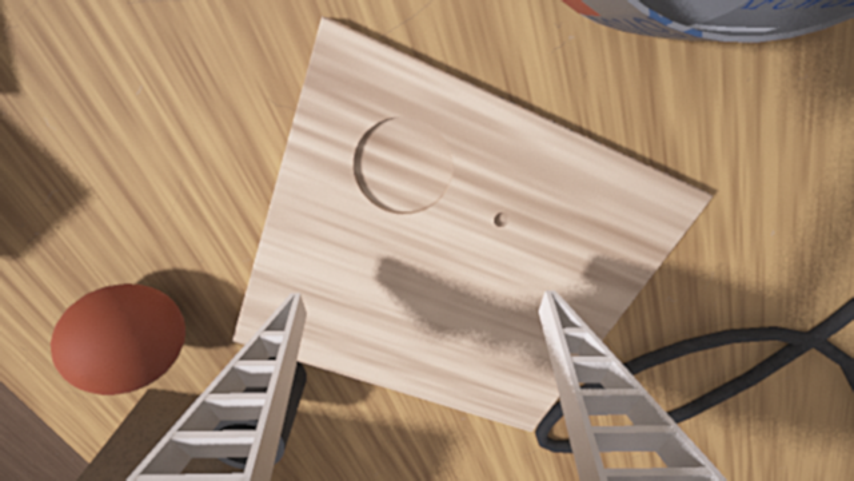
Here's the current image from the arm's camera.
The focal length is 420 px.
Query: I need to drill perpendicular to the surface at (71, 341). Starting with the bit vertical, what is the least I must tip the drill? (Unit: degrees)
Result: 37
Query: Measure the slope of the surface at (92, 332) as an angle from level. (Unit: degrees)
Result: 47
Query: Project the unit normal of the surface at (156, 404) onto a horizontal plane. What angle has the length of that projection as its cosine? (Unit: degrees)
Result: 0
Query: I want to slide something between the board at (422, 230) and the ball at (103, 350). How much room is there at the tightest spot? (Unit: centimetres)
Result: 1.8
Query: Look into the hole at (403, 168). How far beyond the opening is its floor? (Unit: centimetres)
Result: 0.3
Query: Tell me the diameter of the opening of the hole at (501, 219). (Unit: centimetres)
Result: 0.6
